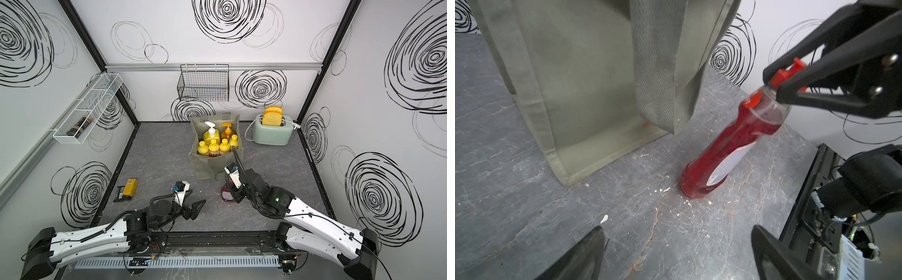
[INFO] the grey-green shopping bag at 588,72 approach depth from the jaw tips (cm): 9.3
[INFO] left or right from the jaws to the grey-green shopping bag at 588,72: left
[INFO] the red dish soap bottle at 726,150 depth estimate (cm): 18.5
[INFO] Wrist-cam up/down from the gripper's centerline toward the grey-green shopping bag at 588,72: up
